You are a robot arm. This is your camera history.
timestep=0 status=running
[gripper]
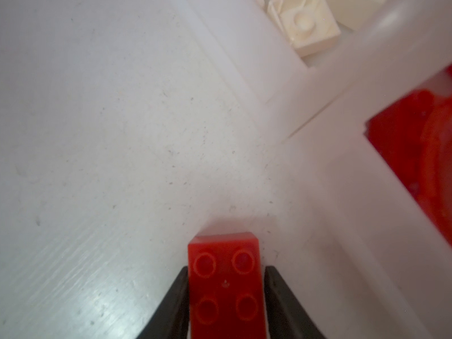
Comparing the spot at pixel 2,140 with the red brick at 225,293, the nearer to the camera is the red brick at 225,293.
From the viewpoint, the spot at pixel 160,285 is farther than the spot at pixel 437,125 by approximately 2.2 centimetres.
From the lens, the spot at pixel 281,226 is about 10.6 centimetres away.
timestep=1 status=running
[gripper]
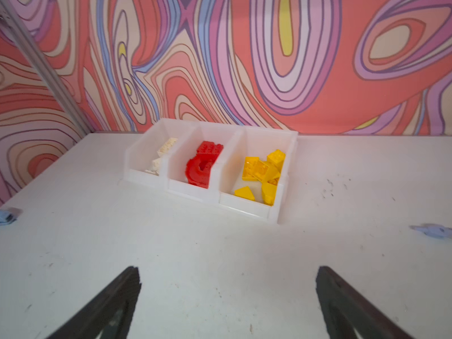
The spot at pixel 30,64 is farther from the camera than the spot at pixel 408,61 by 21.1 centimetres.
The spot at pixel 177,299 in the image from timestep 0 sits 7.1 centimetres from the camera.
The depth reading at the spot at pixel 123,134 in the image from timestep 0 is 11.2 centimetres.
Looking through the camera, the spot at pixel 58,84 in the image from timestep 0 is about 11.6 centimetres away.
